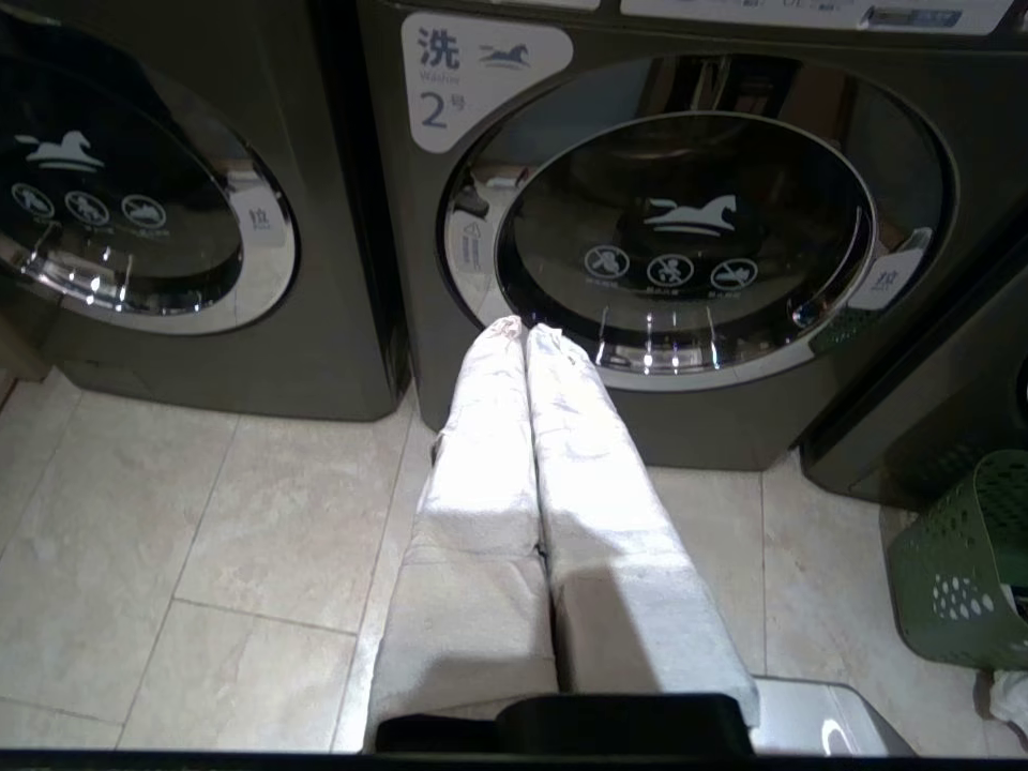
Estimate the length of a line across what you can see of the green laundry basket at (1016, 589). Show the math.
Physical size ≈ 31.8 cm
Opposite edges: (1016, 451), (1016, 668)
Apparent size = 668 − 451 = 217 px
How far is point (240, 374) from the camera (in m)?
1.27
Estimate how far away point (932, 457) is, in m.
1.11
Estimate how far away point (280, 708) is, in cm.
118.1
